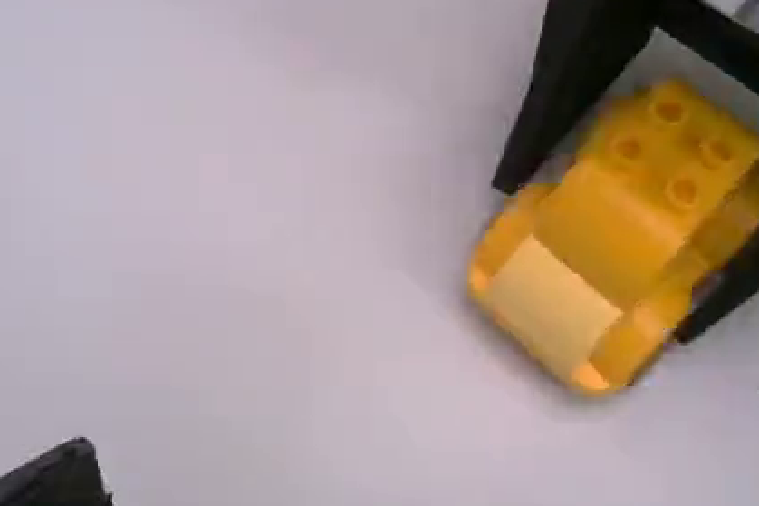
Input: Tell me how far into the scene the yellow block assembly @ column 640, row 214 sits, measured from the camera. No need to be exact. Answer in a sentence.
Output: It's 18 cm away.
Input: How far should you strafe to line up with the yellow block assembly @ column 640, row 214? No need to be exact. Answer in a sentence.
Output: My estimate is 5 cm to the right.
